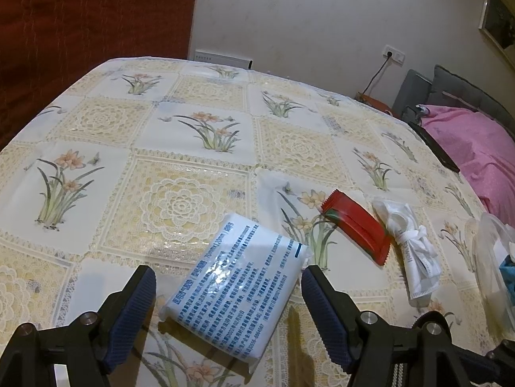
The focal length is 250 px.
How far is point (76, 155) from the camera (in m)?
0.179
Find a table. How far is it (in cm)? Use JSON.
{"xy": [70, 131], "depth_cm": 19.9}
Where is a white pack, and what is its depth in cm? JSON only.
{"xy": [235, 288], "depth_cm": 11.3}
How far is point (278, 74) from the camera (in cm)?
152.2
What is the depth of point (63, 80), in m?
0.434
